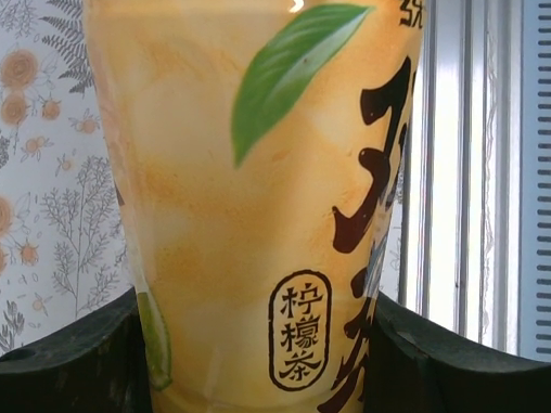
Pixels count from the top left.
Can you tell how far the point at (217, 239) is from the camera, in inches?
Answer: The depth is 2.7 in.
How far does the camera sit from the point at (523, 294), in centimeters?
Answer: Depth: 34.7 cm.
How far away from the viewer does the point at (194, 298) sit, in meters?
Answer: Around 0.073 m.
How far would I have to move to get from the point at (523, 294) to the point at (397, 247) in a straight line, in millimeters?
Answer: That's roughly 105 mm.
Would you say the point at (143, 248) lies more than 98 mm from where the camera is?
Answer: no
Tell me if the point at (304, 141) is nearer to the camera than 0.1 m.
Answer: yes
